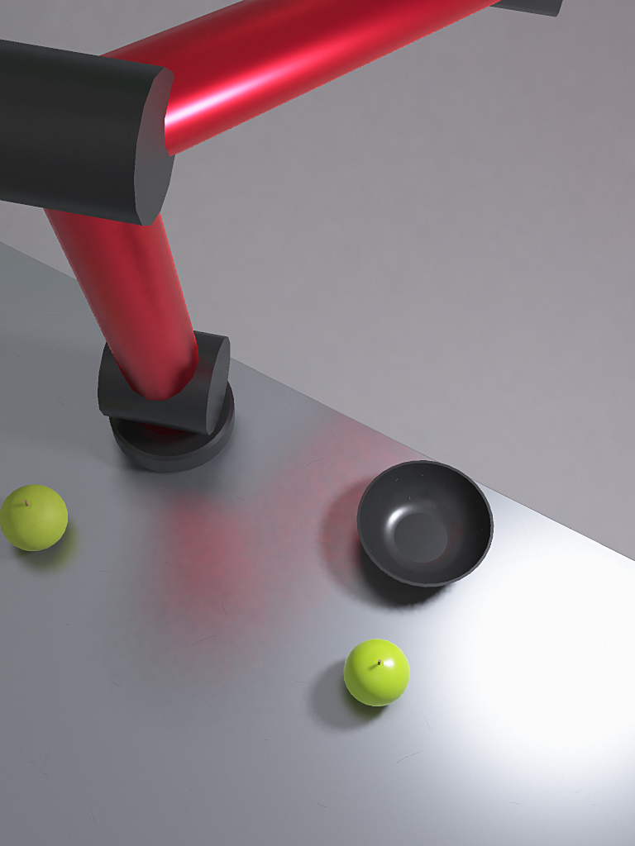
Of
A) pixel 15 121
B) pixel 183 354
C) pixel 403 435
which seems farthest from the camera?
pixel 403 435

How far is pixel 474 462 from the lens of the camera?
2.02m

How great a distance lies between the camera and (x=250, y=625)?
1115 mm

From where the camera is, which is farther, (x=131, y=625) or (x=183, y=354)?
(x=131, y=625)

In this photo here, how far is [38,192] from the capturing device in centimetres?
70.7

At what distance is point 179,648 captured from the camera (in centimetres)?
110.1

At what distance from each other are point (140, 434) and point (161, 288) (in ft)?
1.01

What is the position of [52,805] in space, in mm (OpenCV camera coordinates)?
(-244, 352, 1029)

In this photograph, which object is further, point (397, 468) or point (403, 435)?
point (403, 435)

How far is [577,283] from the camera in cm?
221.6

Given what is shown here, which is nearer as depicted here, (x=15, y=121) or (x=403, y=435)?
(x=15, y=121)

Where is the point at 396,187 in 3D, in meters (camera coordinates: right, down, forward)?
(0.164, -0.489, 2.320)

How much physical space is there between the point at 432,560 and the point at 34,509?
404 millimetres

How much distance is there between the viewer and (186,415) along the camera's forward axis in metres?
1.10

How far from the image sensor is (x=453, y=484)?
3.813ft

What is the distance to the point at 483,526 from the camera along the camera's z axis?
3.732 feet

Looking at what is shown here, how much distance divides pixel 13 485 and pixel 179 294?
1.160 feet

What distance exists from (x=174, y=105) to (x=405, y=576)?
56.4 centimetres

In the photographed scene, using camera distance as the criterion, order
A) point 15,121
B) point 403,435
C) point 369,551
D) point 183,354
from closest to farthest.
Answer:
point 15,121 < point 183,354 < point 369,551 < point 403,435

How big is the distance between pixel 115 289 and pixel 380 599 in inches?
17.64

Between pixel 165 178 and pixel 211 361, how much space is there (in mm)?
349

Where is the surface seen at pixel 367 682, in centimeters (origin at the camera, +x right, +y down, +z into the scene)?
(4.6, 24.1, 103.7)

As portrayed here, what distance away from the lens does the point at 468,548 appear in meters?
1.14
